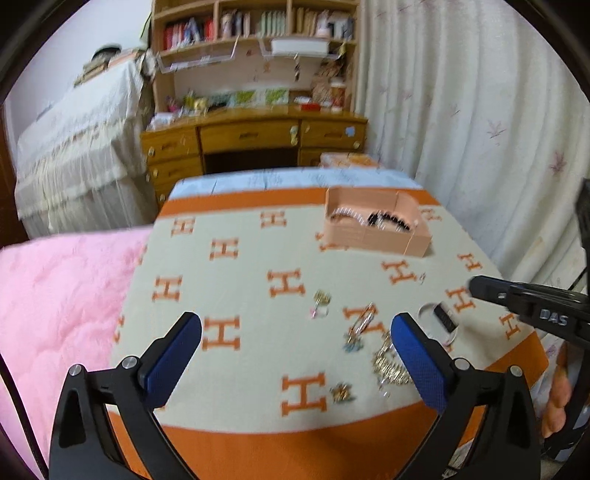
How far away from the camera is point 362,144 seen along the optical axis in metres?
1.06

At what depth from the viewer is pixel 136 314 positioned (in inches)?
9.97

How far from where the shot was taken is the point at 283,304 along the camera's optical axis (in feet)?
0.92

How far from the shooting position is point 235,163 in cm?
118.5

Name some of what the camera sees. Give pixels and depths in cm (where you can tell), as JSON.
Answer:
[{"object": "silver bangle", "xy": [442, 317]}, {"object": "pink tray", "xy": [376, 244], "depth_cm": 34.3}, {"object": "charm", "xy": [343, 393], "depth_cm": 19.7}, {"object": "pink blanket", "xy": [62, 302]}]

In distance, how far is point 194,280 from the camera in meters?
0.30

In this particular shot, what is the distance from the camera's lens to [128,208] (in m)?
1.01

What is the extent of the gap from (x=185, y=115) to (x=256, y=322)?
1359 mm

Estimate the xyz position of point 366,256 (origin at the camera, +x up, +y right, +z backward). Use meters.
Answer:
(-0.010, 0.114, -0.344)

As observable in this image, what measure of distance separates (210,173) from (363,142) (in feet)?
2.77

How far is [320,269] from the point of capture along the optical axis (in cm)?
32.5

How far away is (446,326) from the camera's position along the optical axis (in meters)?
0.24

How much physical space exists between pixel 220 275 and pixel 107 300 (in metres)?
0.36

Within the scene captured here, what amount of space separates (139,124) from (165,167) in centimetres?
34.0

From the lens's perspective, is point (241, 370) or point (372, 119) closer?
point (241, 370)

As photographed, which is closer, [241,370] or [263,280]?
[241,370]

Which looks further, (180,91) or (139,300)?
(180,91)

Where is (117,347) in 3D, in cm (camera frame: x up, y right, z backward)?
(-12.8, -23.4, -21.2)
